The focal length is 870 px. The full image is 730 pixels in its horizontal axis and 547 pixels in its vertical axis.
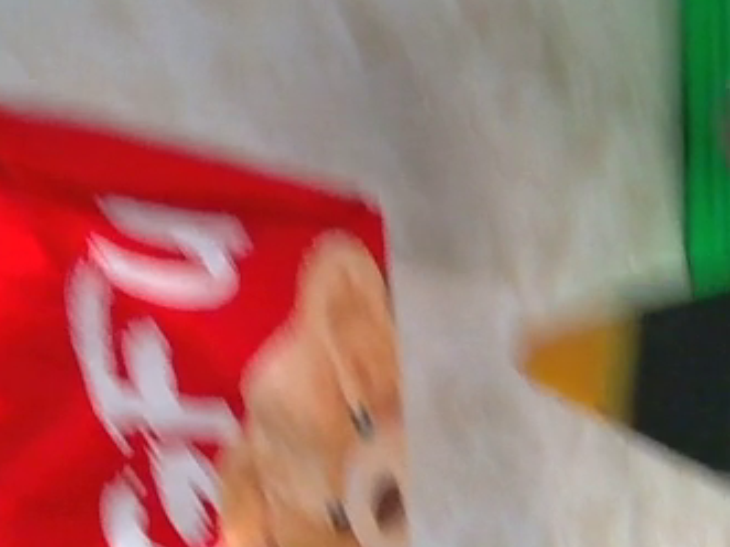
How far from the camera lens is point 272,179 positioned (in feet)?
1.070

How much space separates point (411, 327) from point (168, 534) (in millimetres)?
166

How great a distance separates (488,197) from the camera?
44.4cm

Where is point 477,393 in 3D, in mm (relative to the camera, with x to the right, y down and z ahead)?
(54, 59, 426)

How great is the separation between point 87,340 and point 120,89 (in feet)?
0.287

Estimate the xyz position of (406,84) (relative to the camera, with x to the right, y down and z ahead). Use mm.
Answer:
(18, -85, 400)

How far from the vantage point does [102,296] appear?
0.837ft

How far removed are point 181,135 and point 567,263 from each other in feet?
0.889

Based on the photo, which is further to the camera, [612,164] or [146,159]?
[612,164]

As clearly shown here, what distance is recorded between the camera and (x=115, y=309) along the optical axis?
25.8 centimetres

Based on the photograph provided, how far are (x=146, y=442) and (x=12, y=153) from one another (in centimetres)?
9.4

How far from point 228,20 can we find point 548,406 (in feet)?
0.888

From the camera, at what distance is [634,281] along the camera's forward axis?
56.4 centimetres

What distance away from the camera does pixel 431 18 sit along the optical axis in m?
0.416

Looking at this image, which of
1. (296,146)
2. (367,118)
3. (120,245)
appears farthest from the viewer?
(367,118)

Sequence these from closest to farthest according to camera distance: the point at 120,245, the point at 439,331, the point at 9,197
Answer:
the point at 9,197, the point at 120,245, the point at 439,331

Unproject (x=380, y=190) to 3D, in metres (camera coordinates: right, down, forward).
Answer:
(0.006, -0.036, 0.381)

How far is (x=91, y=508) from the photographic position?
242 mm

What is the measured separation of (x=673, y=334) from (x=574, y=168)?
0.966 ft

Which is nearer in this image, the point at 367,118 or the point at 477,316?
the point at 367,118

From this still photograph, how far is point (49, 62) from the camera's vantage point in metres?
0.264

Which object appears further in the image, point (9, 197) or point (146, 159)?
point (146, 159)

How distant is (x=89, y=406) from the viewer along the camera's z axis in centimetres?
24.7
